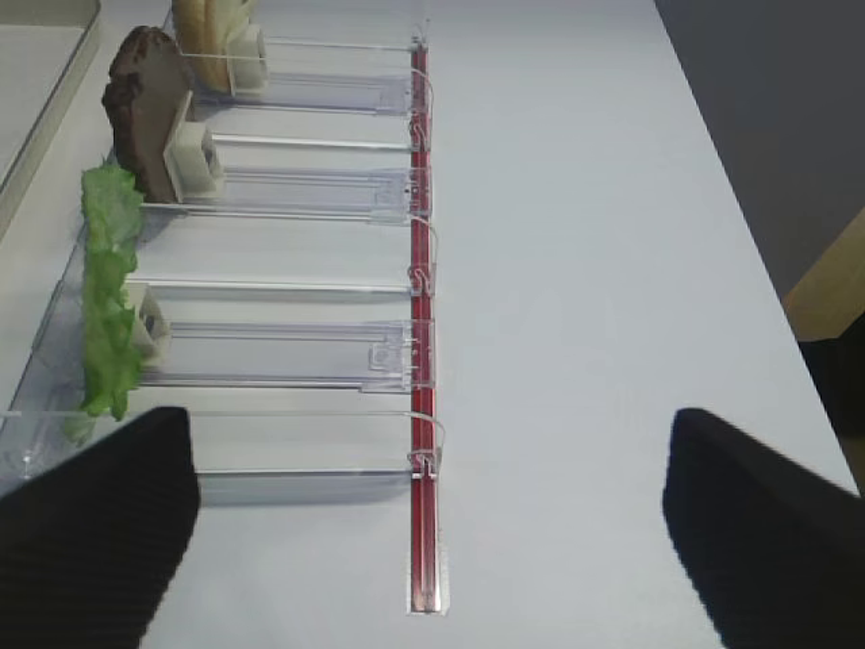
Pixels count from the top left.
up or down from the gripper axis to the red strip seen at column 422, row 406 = down
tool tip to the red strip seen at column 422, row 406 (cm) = 19.9
